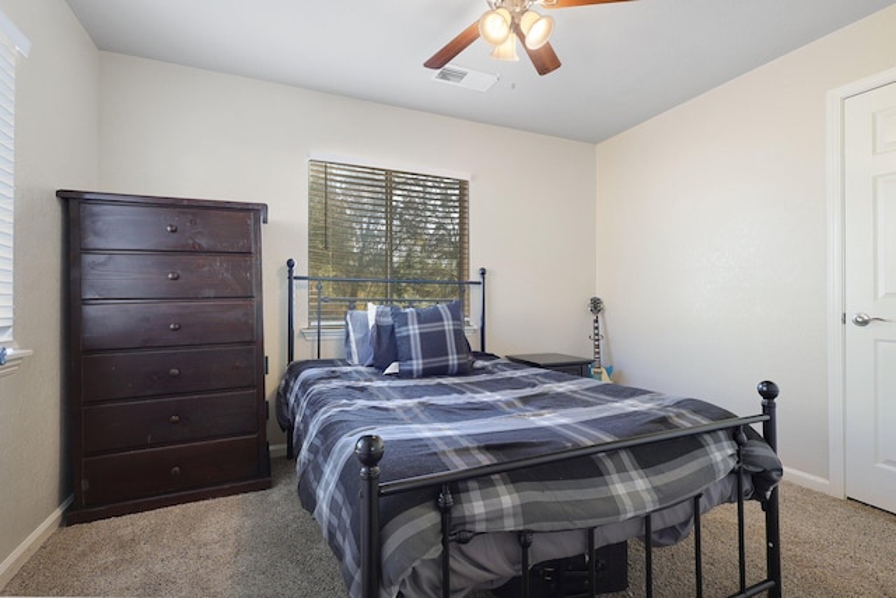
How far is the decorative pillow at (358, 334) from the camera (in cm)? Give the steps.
Edges: (359, 310), (358, 365)
True span ≈ 34.3 cm
Apparent span = √((359 − 358)² + (365 − 310)²) = 55 px
Focal length ≈ 420 px
Distance from the camera = focal length × true span ÷ apparent span = 420 × 34.3 ÷ 55 = 261.9 cm
